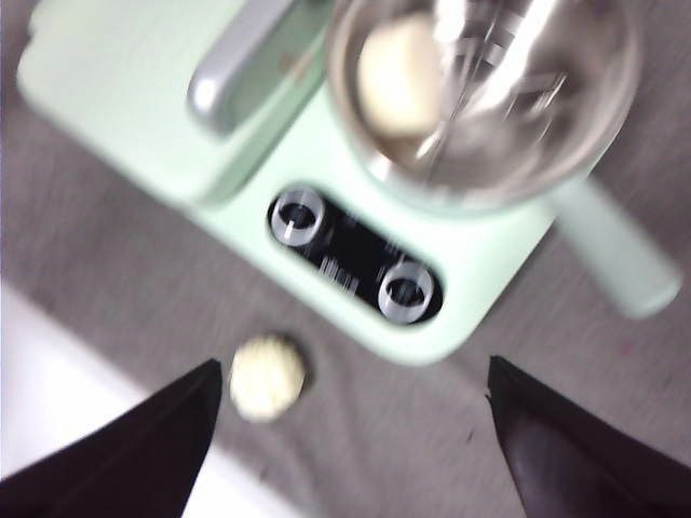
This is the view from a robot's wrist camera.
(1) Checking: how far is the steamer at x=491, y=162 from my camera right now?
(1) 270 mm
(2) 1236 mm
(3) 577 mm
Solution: (1) 270 mm
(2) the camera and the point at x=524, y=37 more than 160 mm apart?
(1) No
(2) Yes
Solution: (2) Yes
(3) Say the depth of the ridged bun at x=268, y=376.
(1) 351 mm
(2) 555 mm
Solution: (1) 351 mm
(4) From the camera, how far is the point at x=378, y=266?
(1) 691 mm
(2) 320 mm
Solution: (2) 320 mm
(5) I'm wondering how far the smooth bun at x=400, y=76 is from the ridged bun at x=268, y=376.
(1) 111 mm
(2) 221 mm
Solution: (2) 221 mm
